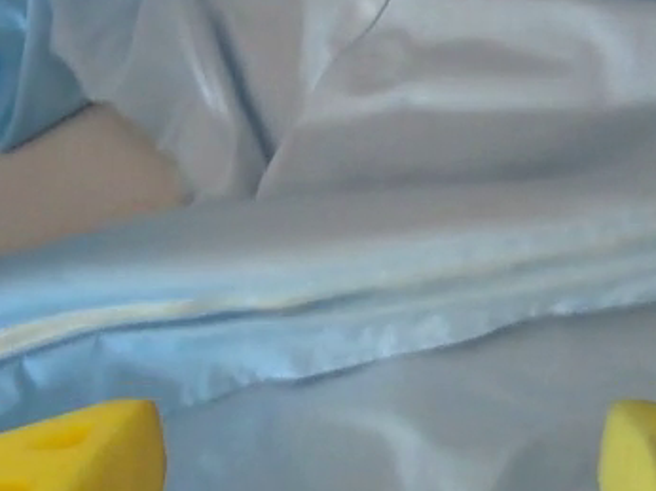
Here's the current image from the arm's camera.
**Could you check which is nearer to the camera, the point at (522, 364) or the point at (67, 105)?**
point at (522, 364)

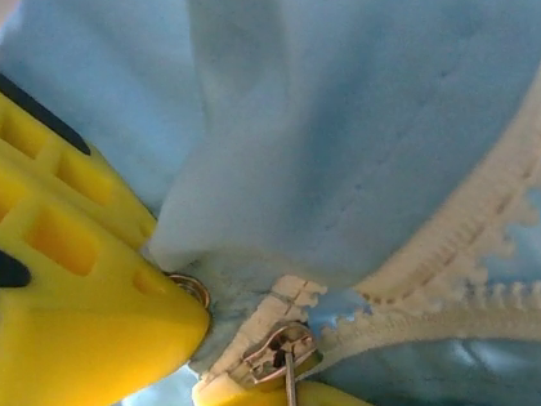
**Could you check which is nearer to the camera, the point at (53, 3) or the point at (356, 57)?**
point at (356, 57)

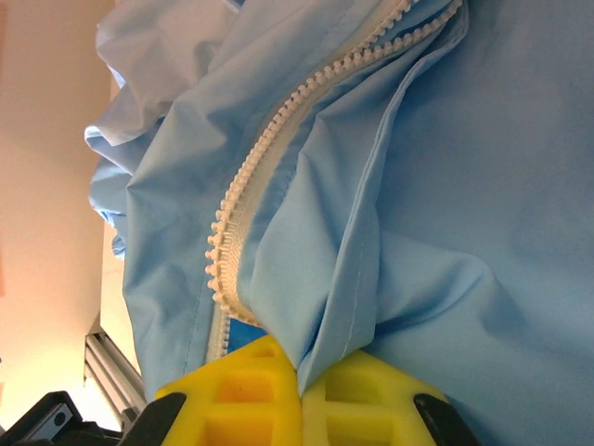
**Could you check which is nearer to the camera, the point at (71, 315) or the point at (399, 280)?**
point at (399, 280)

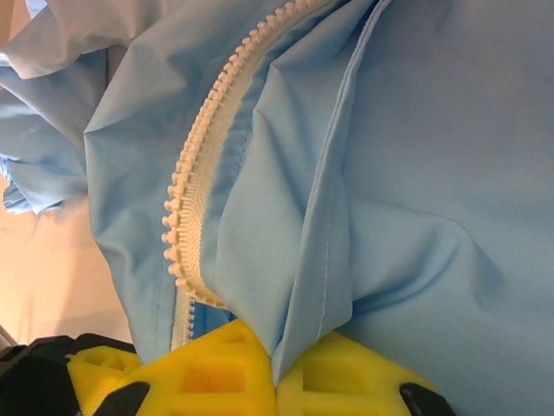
**Could you check which is nearer to the camera, the point at (421, 377) or the point at (551, 330)?**
point at (421, 377)

